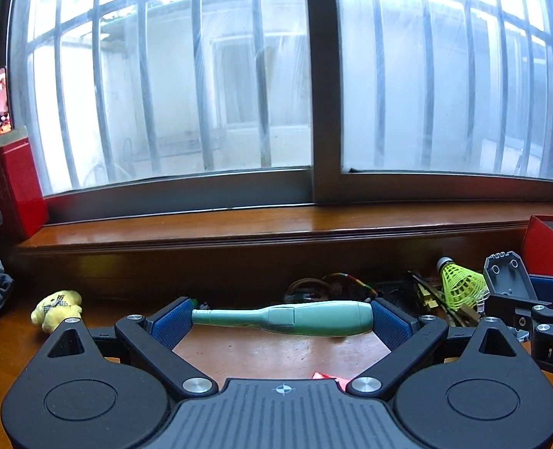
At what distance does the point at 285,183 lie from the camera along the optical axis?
465 mm

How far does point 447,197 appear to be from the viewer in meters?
0.439

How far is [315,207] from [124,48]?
1.653 ft

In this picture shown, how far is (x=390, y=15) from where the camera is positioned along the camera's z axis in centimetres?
42.8

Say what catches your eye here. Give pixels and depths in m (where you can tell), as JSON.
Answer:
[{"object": "yellow plush", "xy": [56, 309], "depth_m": 0.298}, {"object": "grey plate", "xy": [505, 272], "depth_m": 0.155}, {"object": "wooden desk", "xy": [277, 353], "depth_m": 0.302}, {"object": "red box", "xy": [12, 196]}]

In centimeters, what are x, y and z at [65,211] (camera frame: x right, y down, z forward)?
(-43.9, -2.9, 47.8)

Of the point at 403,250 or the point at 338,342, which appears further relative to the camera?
the point at 403,250

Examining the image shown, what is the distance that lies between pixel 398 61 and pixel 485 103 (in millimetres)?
246

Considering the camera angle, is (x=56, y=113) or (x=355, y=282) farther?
(x=56, y=113)

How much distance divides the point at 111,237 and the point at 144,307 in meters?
0.116

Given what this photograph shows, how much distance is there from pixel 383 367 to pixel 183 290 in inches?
14.16

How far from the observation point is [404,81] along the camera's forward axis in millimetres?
490

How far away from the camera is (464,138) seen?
534 millimetres

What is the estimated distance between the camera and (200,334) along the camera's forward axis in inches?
13.06

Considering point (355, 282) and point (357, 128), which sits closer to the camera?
point (355, 282)

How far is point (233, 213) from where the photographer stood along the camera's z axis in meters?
0.431

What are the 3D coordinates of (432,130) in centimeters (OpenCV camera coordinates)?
(33.5, -20.5, 53.2)

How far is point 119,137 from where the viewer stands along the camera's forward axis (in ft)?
1.735
